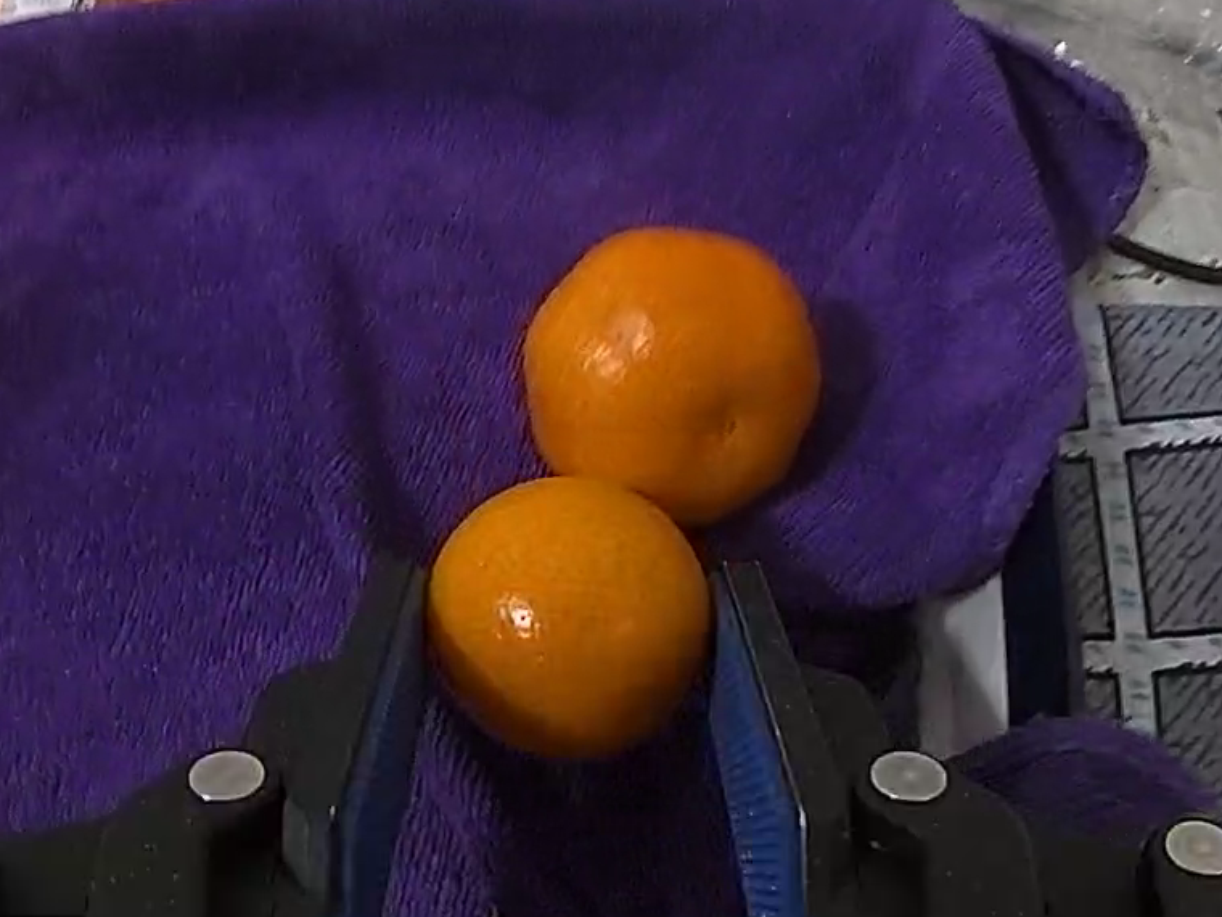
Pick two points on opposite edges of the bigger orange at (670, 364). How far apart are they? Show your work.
True size: about 4.1 cm
Edges: (538, 309), (810, 423)
Size in the image = sqrt((810 - 538)^2 + (423 - 309)^2) = 295 px
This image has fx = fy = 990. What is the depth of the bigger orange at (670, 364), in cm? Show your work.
Distance from the camera = focal length * true size / size in the image = 990 * 4.1 / 295 = 13.8 cm
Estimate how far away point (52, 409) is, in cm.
18.0
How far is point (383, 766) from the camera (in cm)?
8.5
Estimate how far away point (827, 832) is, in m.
0.071
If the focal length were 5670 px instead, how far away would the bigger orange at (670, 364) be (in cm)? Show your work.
Distance from the camera = focal length * true size / size in the image = 5670 * 4.1 / 295 = 78.8 cm
